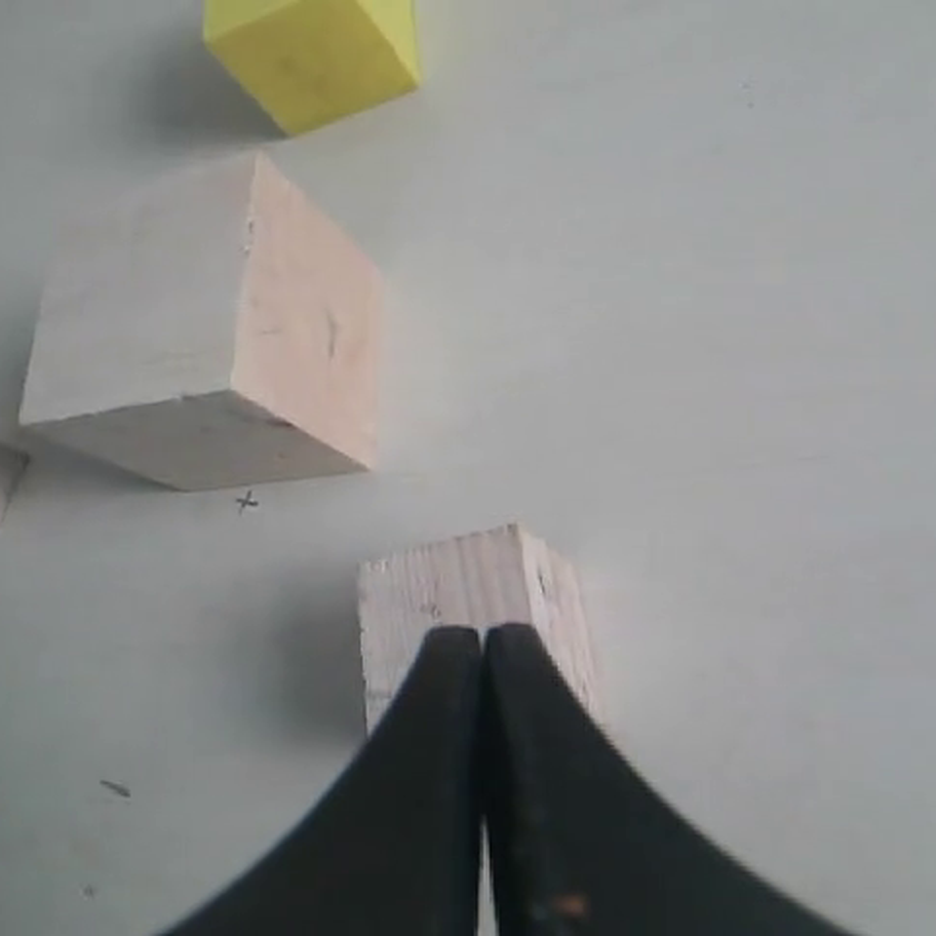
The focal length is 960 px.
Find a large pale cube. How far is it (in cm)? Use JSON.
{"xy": [207, 342], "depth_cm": 27.3}
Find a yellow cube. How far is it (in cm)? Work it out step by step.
Position in the image: (314, 59)
Endpoints: (225, 67), (418, 67)
Apparent size = 418 - 225 = 193 px
True size: about 7.4 cm
Depth = focal length * true size / apparent size = 960 * 7.4 / 193 = 36.8 cm
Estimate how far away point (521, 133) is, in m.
0.358
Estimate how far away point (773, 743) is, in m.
0.257
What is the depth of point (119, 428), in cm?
29.6
